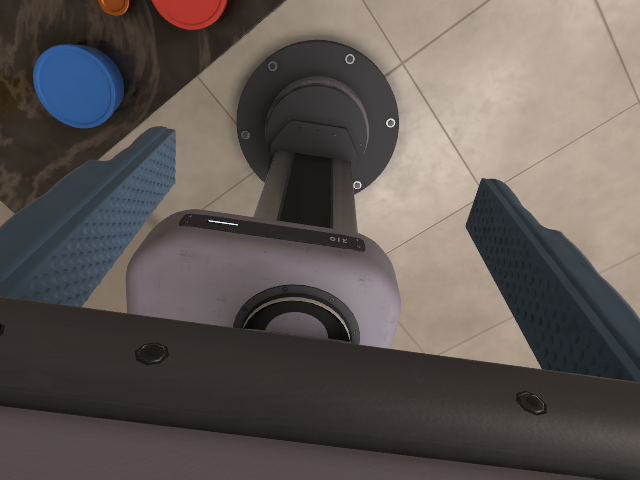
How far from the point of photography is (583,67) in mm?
1367

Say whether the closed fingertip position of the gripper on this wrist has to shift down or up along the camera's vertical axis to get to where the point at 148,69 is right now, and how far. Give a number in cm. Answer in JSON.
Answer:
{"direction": "up", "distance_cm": 20.4}

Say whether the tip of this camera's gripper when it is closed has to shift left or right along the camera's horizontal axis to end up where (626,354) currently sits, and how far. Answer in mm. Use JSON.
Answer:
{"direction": "right", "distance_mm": 67}

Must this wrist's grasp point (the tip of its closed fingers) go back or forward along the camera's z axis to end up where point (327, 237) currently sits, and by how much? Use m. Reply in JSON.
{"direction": "forward", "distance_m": 0.280}

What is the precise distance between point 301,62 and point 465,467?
4.523 feet

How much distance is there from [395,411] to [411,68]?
4.696 ft

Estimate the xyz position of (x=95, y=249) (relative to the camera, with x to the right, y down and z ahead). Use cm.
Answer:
(-6.2, 0.3, 13.3)

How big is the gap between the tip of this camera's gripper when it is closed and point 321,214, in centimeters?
80.9

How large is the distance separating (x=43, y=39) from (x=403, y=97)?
1.01 meters

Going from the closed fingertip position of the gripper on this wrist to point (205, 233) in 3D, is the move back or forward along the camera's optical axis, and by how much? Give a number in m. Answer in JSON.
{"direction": "forward", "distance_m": 0.253}

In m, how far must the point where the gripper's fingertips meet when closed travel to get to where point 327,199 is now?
0.89

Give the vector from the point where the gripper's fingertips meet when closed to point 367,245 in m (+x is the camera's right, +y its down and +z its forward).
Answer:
(0.046, 0.031, 0.288)

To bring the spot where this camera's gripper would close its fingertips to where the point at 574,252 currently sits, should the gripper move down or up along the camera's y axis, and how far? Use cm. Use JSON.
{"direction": "down", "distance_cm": 3.0}

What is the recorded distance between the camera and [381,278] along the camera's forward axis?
46.5cm

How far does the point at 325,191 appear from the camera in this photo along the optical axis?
1.13 meters

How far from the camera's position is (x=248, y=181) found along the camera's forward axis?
1.56 metres

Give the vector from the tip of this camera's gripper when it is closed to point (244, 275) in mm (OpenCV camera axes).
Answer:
(-75, 60, 254)

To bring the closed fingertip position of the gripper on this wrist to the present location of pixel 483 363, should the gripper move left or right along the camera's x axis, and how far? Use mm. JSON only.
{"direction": "right", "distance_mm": 25}

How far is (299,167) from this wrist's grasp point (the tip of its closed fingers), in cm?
105.3

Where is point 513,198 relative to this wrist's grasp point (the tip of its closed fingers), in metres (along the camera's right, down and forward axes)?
(0.072, 0.010, -0.020)
